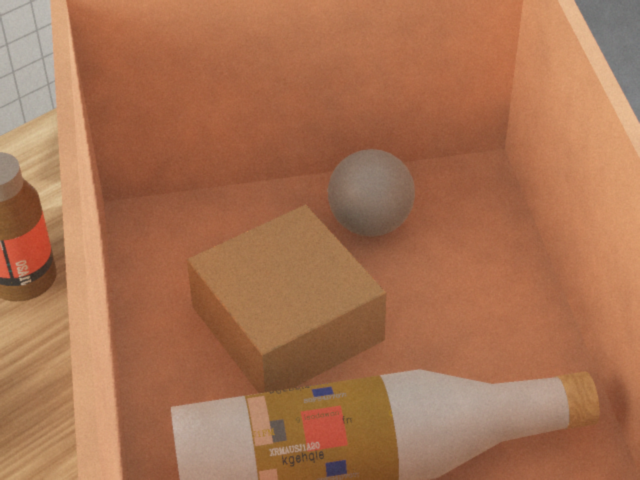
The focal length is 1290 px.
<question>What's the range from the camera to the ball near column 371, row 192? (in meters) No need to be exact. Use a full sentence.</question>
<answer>Looking through the camera, the ball near column 371, row 192 is about 0.81 m away.</answer>
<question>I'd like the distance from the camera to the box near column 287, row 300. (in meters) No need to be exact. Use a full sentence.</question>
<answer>From where the picture was taken, the box near column 287, row 300 is about 0.75 m away.</answer>
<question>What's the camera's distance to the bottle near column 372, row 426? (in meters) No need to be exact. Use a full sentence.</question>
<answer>From the viewpoint of this photo, the bottle near column 372, row 426 is 0.68 m away.</answer>
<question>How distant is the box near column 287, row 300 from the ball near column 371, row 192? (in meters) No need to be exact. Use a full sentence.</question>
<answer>The box near column 287, row 300 lies at a distance from the ball near column 371, row 192 of about 0.10 m.</answer>
